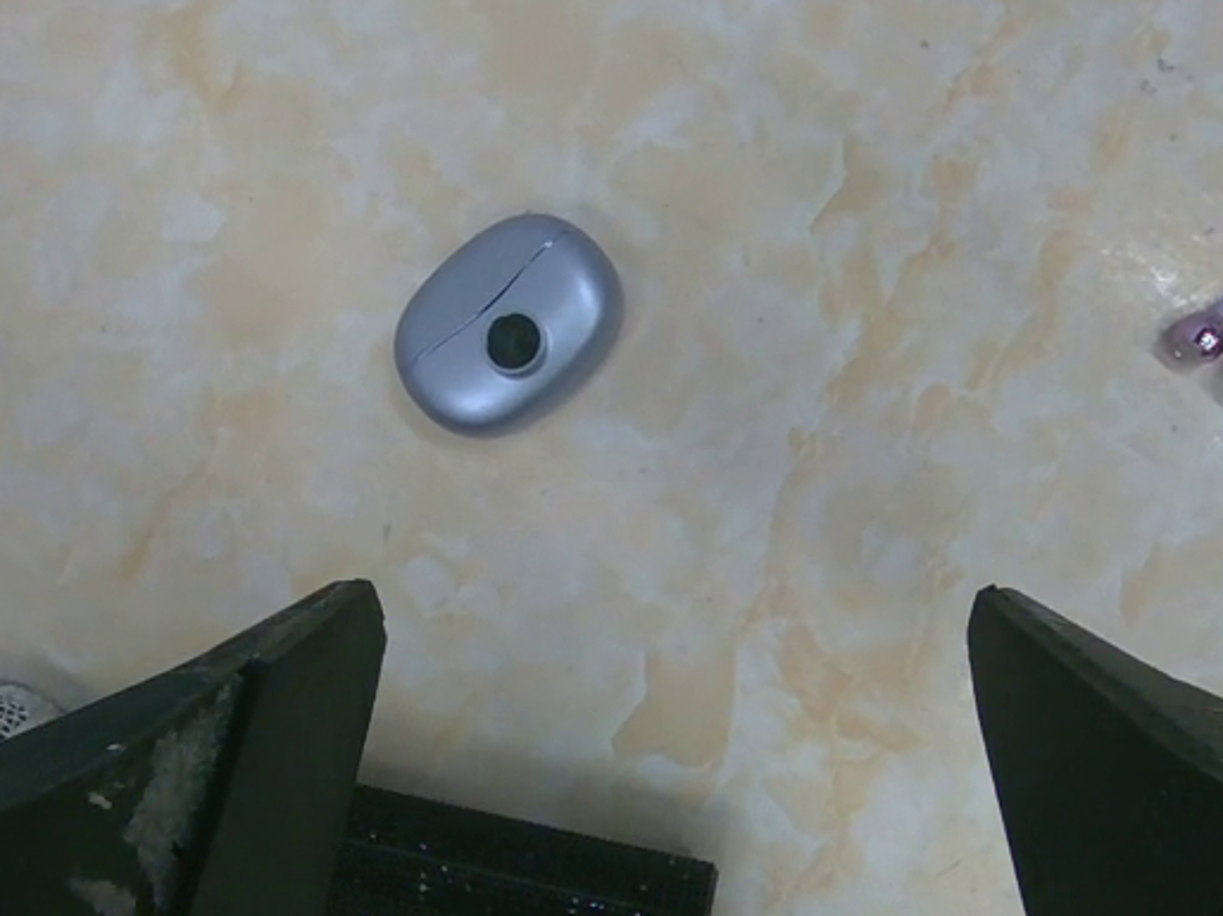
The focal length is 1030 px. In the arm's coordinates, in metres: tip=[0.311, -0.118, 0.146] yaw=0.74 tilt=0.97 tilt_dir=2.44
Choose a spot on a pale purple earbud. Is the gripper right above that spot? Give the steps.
Pale purple earbud: pixel (1200, 334)
Going straight down, the gripper lands at: (756, 596)
Offset right in the image ≈ 0.111 m
Offset up in the image ≈ 0.065 m
Image right, in the arm's axes = (cos(yaw), sin(yaw)) = (cos(0.74), sin(0.74)) = (0.738, 0.674)
Image up, in the arm's axes = (-sin(yaw), cos(yaw)) = (-0.674, 0.738)
Move = offset right * image right + offset up * image up = 0.111 * (0.738, 0.674) + 0.065 * (-0.674, 0.738) = (0.038, 0.123) m
Goal = tip + move = (0.311, -0.118) + (0.038, 0.123) = (0.349, 0.005) m
Distance to move = sqrt(0.038^2 + 0.123^2) = 0.129 m
Lined up (within 0.02 m)? 0.129 >= 0.02, so no
